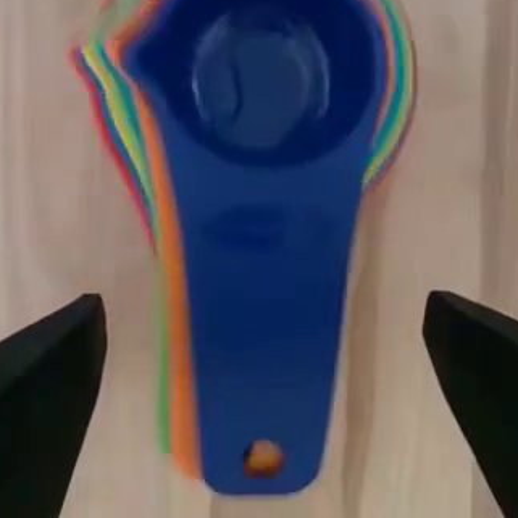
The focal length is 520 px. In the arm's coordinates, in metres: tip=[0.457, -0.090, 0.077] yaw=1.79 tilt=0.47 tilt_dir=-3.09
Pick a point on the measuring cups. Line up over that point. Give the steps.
Measuring cups: pixel (259, 115)
Where the gripper would land: (264, 322)
Gap right in the picture ≈ 0.000 m
Gap up in the picture ≈ 0.049 m
Picture right, in the arm's axes = (cos(yaw), sin(yaw)) = (cos(1.79), sin(1.79)) = (-0.217, 0.976)
Picture up, in the arm's axes = (-sin(yaw), cos(yaw)) = (-0.976, -0.217)
Move = gap right × picture right + gap up × picture up = 0.000 × (-0.217, 0.976) + 0.049 × (-0.976, -0.217) = (-0.048, -0.011) m
Target = tip + move = (0.457, -0.090) + (-0.048, -0.011) = (0.409, -0.101) m
Distance to move = √((-0.048)² + (-0.011)²) = 0.049 m
Lined up to begin with (within 0.02 m)? 0.049 ≥ 0.02, so no
